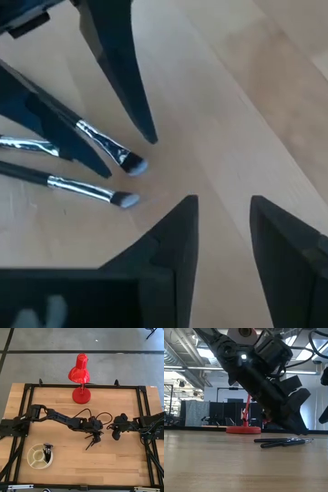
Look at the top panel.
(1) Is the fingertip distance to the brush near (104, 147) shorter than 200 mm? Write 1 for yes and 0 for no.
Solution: 1
